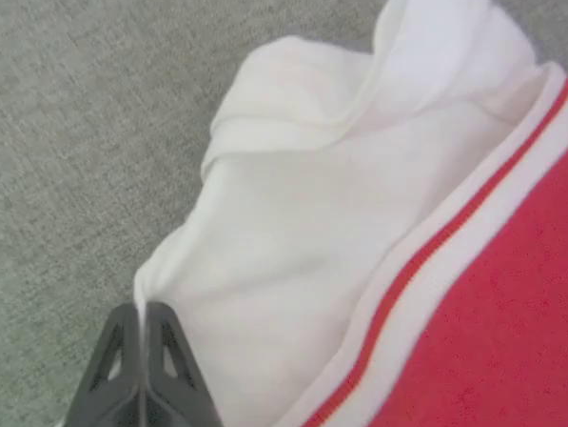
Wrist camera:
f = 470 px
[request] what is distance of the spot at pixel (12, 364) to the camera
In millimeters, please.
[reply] Relative to the camera, the spot at pixel (12, 364) sits at a depth of 92 mm.
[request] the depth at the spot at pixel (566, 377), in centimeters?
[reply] The camera is separated from the spot at pixel (566, 377) by 12.8 cm.
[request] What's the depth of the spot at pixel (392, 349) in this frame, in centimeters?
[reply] The distance between the lens and the spot at pixel (392, 349) is 11.2 cm.
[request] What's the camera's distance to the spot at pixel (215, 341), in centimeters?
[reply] Along the camera's viewing axis, the spot at pixel (215, 341) is 10.2 cm out.
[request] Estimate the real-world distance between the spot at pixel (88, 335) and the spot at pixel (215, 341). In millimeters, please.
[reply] As the crow flies, the spot at pixel (88, 335) to the spot at pixel (215, 341) is 29 mm.
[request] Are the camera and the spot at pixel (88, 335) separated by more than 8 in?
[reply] no
